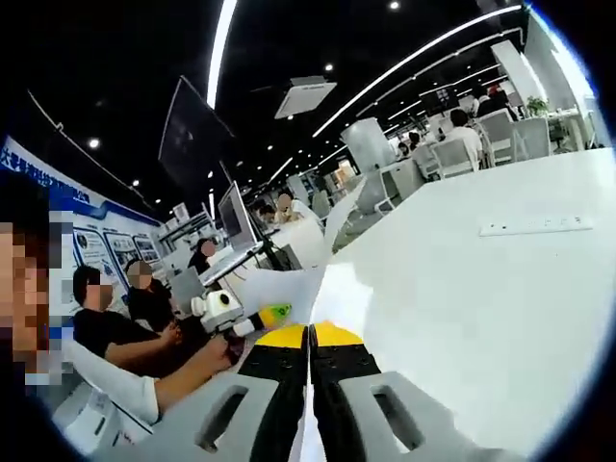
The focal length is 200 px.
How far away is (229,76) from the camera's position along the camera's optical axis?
1.951 meters

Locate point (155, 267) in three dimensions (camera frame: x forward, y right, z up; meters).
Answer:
(3.021, -2.919, -0.628)

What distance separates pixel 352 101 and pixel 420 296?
16.582 ft

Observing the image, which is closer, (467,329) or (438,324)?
(467,329)

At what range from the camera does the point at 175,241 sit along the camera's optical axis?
462.0 centimetres

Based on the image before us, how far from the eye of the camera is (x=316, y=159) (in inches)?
224.70

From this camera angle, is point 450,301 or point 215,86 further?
point 215,86

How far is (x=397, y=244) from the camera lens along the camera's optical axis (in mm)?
501

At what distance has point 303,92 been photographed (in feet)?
8.747

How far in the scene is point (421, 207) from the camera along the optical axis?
2.211 ft

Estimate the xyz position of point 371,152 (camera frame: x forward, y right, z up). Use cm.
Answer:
(624.6, 211.4, 276.7)

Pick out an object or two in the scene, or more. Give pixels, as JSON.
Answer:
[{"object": "smooth table", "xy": [481, 308]}]

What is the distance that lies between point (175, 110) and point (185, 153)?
21.1 cm

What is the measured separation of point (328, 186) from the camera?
532.9 cm

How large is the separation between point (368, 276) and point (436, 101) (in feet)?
9.338

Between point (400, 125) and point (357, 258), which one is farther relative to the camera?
point (400, 125)

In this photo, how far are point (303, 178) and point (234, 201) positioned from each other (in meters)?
5.144

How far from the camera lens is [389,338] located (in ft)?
0.781
